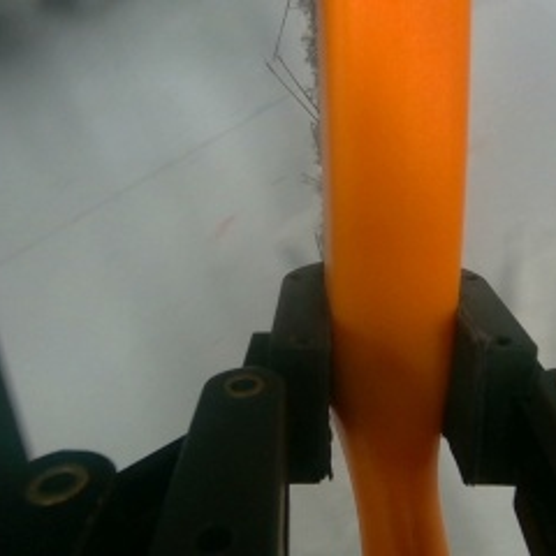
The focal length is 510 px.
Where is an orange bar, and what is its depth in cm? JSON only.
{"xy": [392, 40], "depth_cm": 7.2}
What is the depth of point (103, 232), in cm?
22.5
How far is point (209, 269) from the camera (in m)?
0.21
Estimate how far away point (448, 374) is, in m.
0.09
